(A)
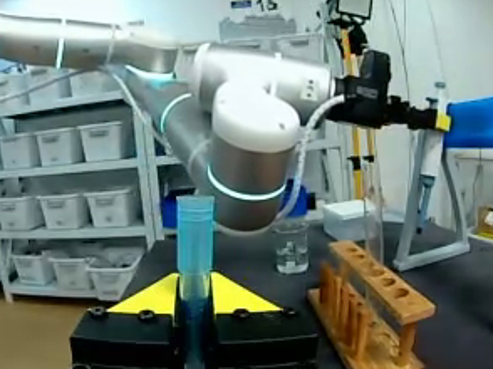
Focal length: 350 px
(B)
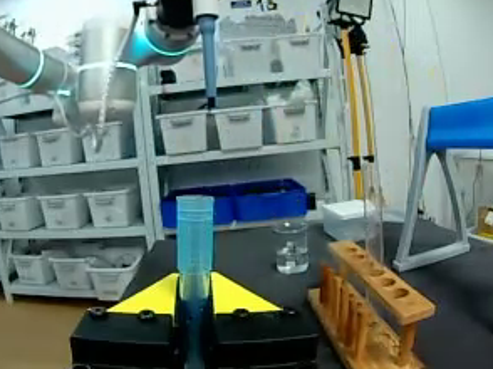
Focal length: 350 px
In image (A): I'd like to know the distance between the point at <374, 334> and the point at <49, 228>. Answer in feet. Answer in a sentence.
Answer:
The estimated distance from the point at <49, 228> to the point at <374, 334> is 7.2 ft.
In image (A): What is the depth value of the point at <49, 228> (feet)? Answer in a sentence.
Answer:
The distance from the camera to the point at <49, 228> is 6.6 ft.
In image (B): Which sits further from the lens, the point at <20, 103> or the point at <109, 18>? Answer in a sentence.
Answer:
Of the point at <109, 18> and the point at <20, 103>, the camera is farther from the point at <20, 103>.
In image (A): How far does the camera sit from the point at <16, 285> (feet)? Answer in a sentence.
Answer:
As far as I can tell, the point at <16, 285> is 6.7 ft from the camera.
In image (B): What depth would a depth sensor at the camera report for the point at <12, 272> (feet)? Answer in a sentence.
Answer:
Measured from the camera, the point at <12, 272> is 7.3 ft away.
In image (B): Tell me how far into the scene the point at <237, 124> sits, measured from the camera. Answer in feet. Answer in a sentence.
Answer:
Measured from the camera, the point at <237, 124> is 6.4 ft away.
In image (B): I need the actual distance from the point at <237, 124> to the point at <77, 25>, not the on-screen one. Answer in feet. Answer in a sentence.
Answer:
From the point at <237, 124> to the point at <77, 25> it is 5.3 ft.
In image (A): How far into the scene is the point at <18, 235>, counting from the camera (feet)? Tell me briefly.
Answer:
The depth at the point at <18, 235> is 6.5 ft.
